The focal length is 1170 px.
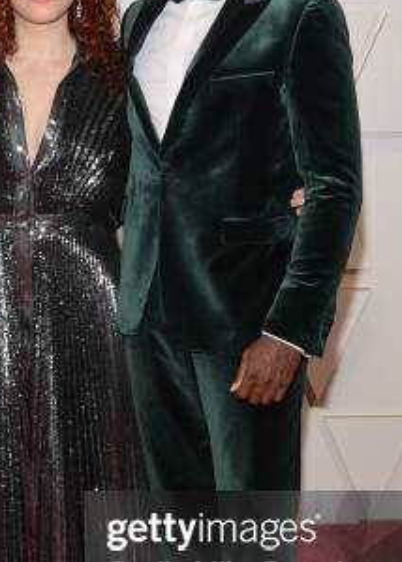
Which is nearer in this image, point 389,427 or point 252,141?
point 252,141

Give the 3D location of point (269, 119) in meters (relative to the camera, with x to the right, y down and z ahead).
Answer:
(0.12, -0.28, 2.04)

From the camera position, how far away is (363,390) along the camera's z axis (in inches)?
153

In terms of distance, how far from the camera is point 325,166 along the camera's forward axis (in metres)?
1.99

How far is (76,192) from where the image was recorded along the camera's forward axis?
90.6 inches

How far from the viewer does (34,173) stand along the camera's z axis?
2.28 meters

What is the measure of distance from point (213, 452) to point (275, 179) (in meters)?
0.51

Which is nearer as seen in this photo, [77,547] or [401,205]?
[77,547]

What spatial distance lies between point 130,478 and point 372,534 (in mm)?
1570

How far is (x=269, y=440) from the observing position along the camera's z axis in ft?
6.89

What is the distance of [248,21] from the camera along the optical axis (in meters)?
2.03

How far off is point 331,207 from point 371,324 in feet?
6.30

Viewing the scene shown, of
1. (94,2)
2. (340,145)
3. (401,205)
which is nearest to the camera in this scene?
(340,145)

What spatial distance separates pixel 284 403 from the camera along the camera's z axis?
211 centimetres

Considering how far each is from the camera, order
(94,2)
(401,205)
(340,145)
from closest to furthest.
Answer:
(340,145), (94,2), (401,205)

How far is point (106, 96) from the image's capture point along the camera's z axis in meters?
2.32

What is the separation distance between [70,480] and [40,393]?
0.19 m

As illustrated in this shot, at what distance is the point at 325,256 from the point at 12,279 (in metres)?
0.67

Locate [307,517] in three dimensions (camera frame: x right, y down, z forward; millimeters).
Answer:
(359, 800, 3919)

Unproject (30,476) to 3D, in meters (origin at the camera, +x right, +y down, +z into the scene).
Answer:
(-0.34, 0.40, 2.33)

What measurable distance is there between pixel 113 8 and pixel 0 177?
17.2 inches

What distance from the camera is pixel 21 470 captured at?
232cm

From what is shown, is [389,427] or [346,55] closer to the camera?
[346,55]
